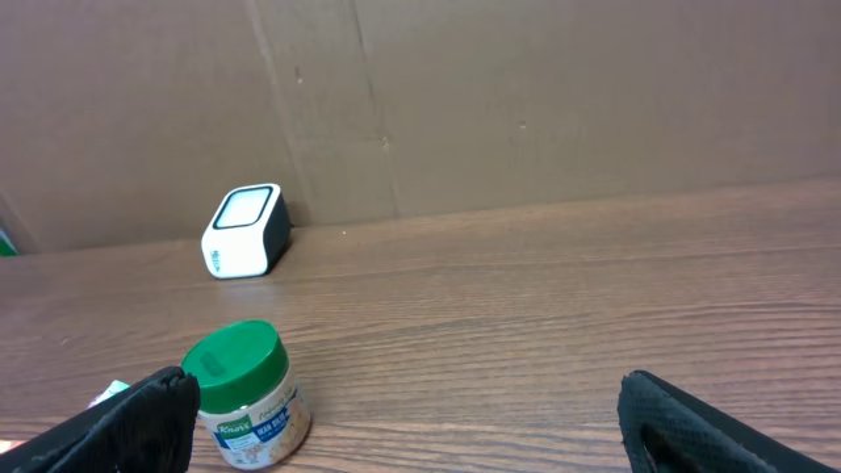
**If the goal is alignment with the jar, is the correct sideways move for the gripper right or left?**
left

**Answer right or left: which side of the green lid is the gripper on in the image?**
right

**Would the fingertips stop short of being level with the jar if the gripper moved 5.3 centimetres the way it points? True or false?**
true

